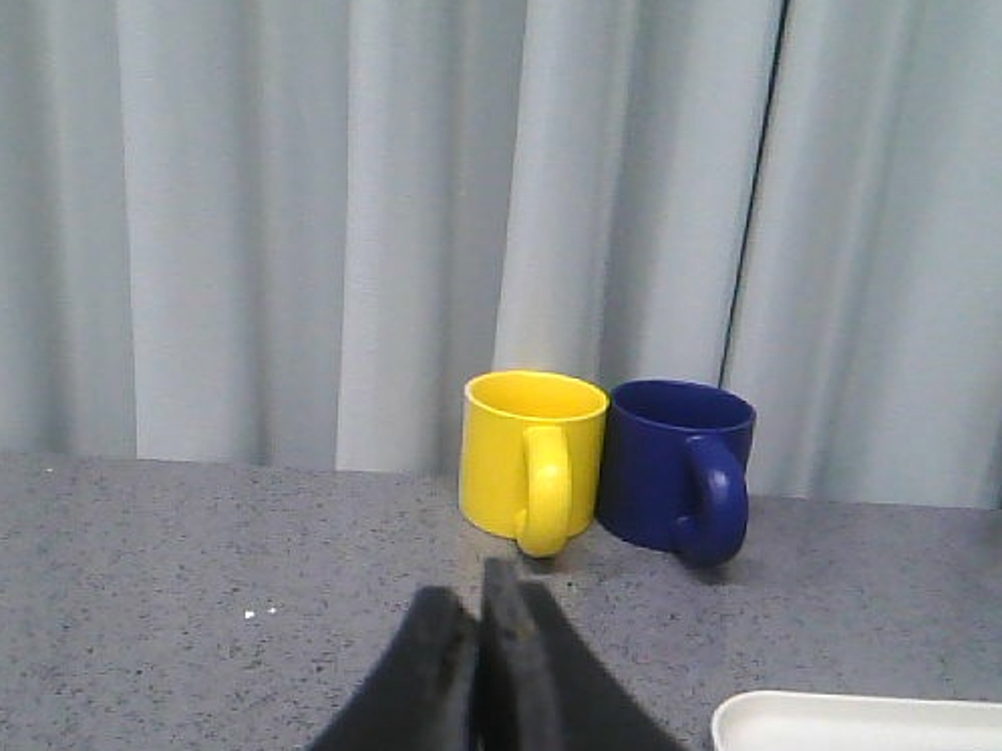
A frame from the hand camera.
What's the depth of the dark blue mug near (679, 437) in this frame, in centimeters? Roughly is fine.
Approx. 57 cm.
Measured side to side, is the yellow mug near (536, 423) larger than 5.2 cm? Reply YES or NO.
YES.
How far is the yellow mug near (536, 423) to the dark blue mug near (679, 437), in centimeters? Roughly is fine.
Approx. 8 cm.
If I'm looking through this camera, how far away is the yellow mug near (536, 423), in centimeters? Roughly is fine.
Approx. 57 cm.
